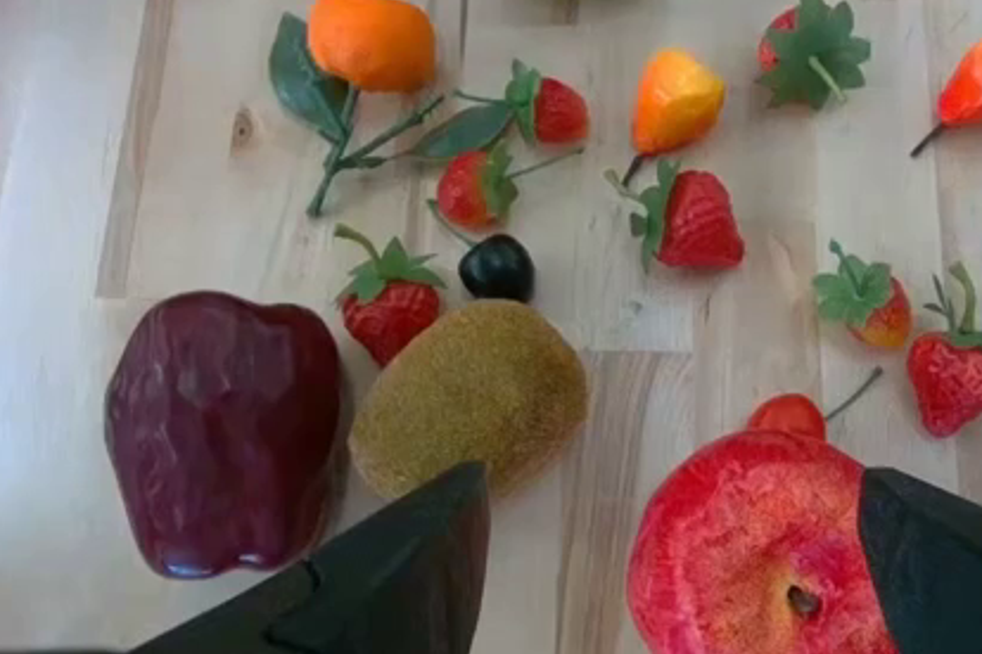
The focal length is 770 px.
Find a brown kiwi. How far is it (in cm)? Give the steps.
Location: (473, 394)
Opposite edges: (385, 494), (553, 327)
Size in pixels = √((553 - 385)² + (494 - 327)²) = 237 px
Physical size ≈ 6.7 cm
Depth = focal length × physical size / size in pixels = 770 × 6.7 / 237 = 21.8 cm
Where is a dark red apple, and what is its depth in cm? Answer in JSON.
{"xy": [221, 425], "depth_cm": 20.8}
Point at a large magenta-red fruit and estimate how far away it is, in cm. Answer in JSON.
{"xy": [762, 581], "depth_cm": 18.4}
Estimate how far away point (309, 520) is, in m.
0.225
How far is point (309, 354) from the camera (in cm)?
22.6
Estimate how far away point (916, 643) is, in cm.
9.1
